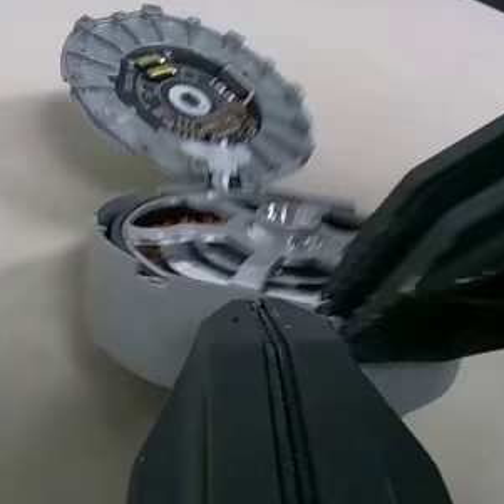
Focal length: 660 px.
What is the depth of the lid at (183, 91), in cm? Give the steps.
Physical size: about 8.9 cm
Edge pixels: (76, 26), (301, 164)
Apparent size = sqrt((301 - 76)^2 + (164 - 26)^2) = 264 px
Distance from the camera = focal length * physical size / apparent size = 660 * 8.9 / 264 = 22.2 cm
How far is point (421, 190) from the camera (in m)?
0.118
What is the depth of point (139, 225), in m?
0.161
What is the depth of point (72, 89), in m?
0.202
